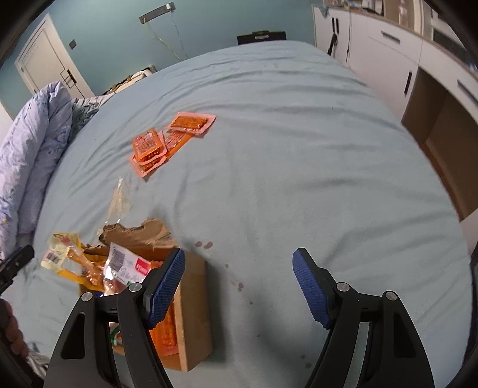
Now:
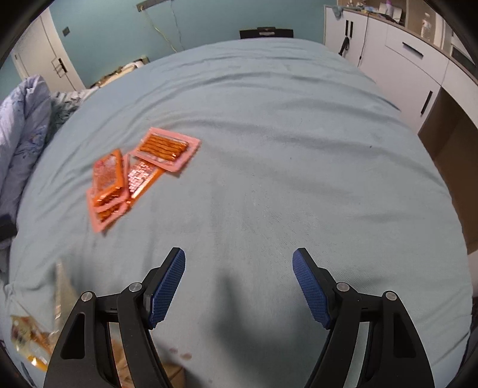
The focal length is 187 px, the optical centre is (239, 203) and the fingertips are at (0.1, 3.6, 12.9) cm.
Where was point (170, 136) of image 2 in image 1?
[194, 115]
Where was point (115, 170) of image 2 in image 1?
[154, 139]
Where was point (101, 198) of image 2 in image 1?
[145, 155]
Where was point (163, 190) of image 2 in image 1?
[192, 147]
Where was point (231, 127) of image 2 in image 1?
[236, 107]
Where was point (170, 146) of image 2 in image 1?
[195, 121]
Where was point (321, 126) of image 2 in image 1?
[298, 100]
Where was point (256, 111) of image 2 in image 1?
[252, 96]
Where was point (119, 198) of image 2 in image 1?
[159, 154]
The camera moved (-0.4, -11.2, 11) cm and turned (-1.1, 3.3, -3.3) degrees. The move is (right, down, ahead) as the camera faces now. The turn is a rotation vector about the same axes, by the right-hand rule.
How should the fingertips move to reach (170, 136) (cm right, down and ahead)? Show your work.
Match in image 1: (194, 115)
Lens distortion: too large to triangulate
Depth ≈ 27.6 cm
Right of the camera ≈ -11.2 cm
Down from the camera ≈ -10.8 cm
From the fingertips = (right, down, depth) − fingertips = (-11.2, -10.8, 27.6) − (0.1, 3.6, 12.9) = (-11.3, -14.4, 14.7) cm
Between the fingers? no
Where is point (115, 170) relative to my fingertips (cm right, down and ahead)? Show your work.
Match in image 1: (154, 139)
Lens distortion: too large to triangulate
Depth ≈ 25.4 cm
Right of the camera ≈ -20.3 cm
Down from the camera ≈ -5.4 cm
From the fingertips = (right, down, depth) − fingertips = (-20.3, -5.4, 25.4) − (0.1, 3.6, 12.9) = (-20.4, -9.0, 12.5) cm
Between the fingers? no
